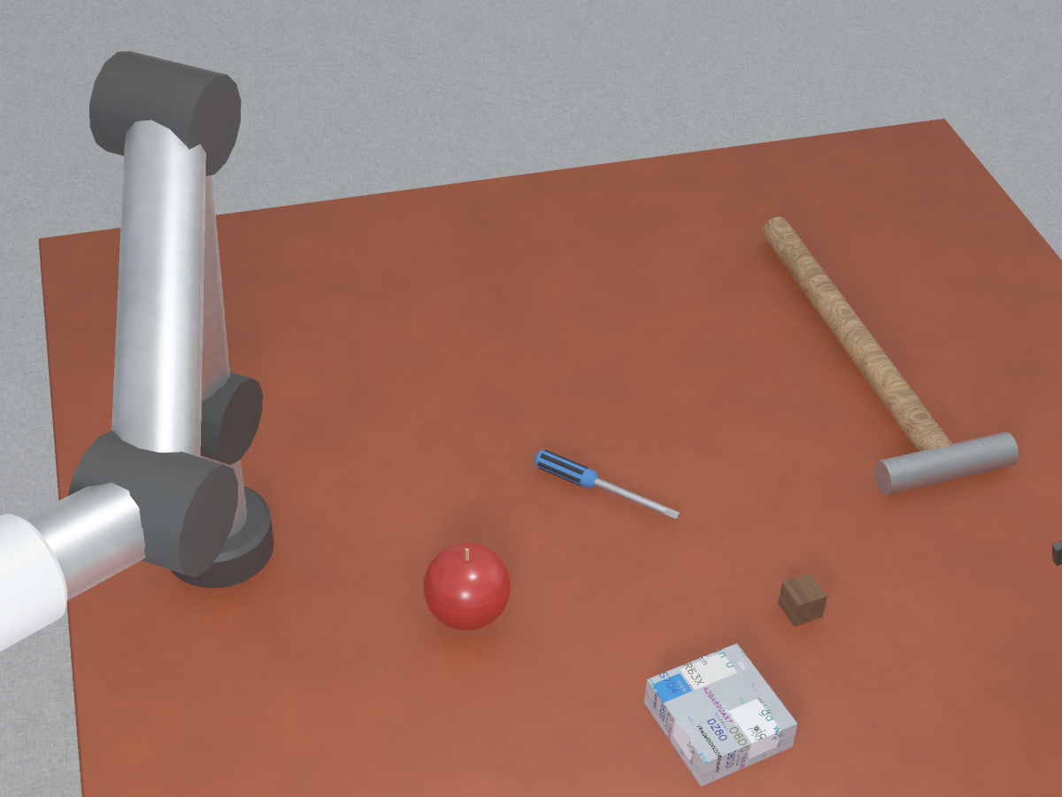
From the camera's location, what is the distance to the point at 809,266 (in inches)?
55.20

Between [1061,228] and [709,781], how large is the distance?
2252mm

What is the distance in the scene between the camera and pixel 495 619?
111.1 centimetres

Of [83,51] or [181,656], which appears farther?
[83,51]

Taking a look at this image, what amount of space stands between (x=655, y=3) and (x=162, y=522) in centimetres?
301.6

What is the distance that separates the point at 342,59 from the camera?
134.12 inches

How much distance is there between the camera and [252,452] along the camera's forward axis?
1.25 meters

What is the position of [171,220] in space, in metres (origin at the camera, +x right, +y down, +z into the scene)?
(-0.196, -0.097, 0.881)

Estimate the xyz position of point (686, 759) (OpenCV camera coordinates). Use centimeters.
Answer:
(10.1, 23.3, 104.4)

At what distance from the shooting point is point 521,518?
3.957 ft

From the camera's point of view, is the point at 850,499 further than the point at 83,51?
No

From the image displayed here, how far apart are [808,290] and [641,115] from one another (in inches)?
76.66

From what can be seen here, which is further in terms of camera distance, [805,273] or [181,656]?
[805,273]

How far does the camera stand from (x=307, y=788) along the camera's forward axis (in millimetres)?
1027

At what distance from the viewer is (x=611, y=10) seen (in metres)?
3.59

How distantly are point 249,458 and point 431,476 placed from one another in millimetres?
142

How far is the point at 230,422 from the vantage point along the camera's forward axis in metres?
1.06

